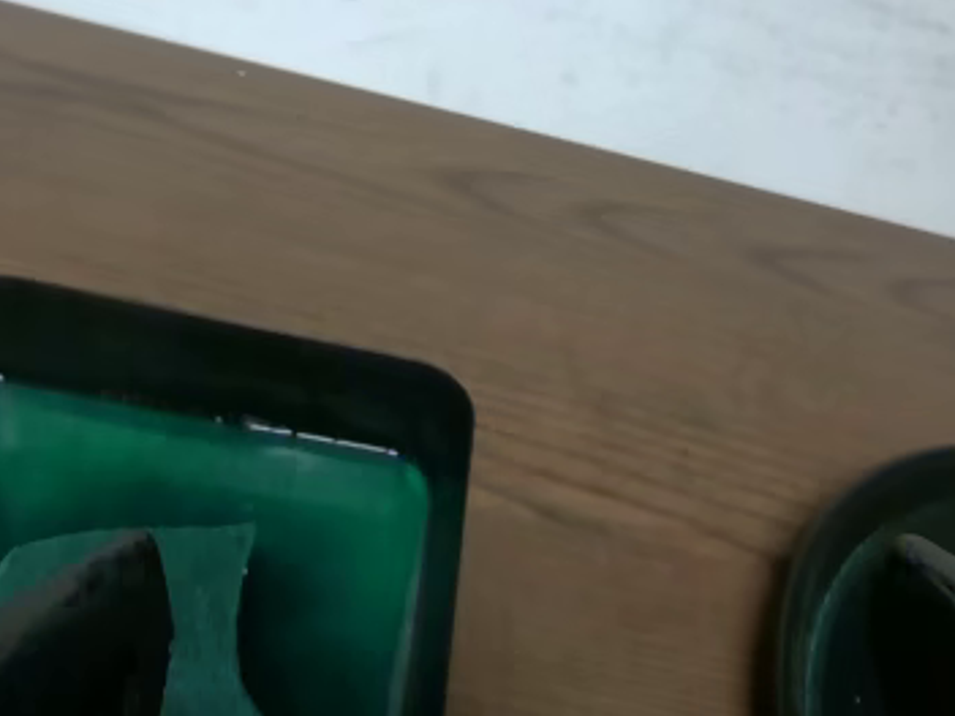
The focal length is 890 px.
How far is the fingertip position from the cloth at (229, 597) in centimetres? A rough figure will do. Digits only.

17

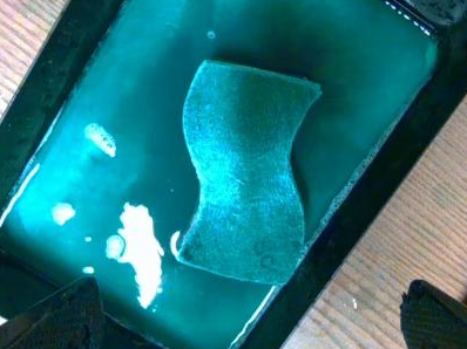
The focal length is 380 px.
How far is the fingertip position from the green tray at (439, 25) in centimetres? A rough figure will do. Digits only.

20

